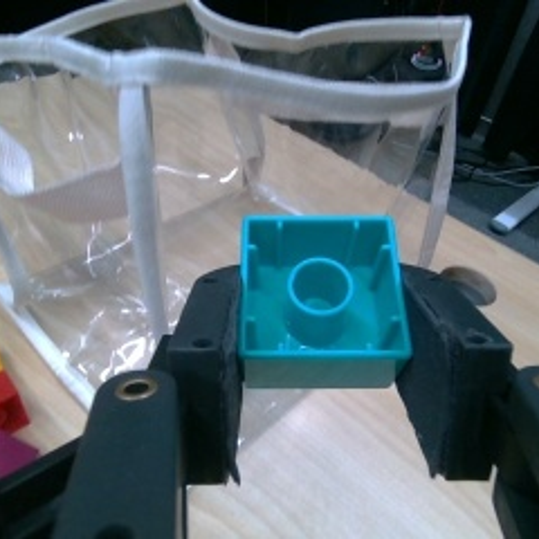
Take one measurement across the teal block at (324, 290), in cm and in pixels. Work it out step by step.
True size ≈ 3.5 cm
Edges: (324, 216), (324, 387)
Size in the image = 387 − 216 = 171 px
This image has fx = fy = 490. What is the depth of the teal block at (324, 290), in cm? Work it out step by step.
Distance = focal length × true size / size in the image = 490 × 3.5 / 171 = 10.0 cm
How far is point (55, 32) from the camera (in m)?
0.32
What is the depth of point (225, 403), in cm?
7.3
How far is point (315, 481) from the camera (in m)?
0.27
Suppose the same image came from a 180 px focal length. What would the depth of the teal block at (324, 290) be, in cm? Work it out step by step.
Distance = focal length × true size / size in the image = 180 × 3.5 / 171 = 3.7 cm
